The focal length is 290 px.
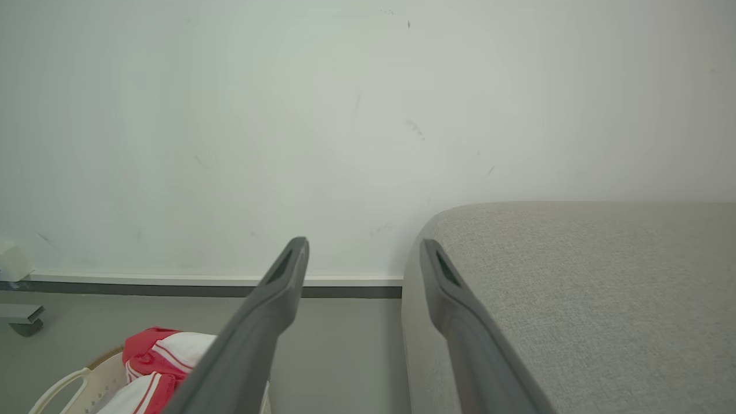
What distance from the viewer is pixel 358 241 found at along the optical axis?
2.171 feet

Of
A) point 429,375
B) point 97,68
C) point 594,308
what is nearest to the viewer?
point 594,308

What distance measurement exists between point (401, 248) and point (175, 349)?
476mm

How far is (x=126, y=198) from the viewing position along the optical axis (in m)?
0.619

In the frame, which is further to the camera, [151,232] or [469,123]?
[151,232]

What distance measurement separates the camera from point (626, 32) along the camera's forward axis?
0.463 meters

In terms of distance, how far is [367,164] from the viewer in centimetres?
57.8

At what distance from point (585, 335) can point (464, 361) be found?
9.06 inches

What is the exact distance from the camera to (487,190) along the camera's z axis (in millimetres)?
599

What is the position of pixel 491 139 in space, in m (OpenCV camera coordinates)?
(0.237, -0.130, 0.551)

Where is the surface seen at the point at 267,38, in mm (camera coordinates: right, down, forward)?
(-167, -279, 483)

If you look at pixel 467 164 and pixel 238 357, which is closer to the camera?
pixel 238 357

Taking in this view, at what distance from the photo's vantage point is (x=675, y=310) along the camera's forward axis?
0.223 m

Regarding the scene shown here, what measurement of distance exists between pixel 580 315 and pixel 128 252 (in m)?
0.909

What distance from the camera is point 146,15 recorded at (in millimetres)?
468

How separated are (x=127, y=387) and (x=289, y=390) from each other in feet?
0.861

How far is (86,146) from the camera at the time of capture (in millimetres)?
565

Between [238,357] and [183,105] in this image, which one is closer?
[238,357]

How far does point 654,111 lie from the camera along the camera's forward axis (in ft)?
1.687

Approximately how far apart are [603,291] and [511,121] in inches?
14.61

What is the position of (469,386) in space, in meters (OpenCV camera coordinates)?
(0.024, 0.042, 0.062)

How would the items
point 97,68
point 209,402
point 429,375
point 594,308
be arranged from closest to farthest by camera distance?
point 209,402
point 594,308
point 429,375
point 97,68

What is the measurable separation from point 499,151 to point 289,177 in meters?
0.425
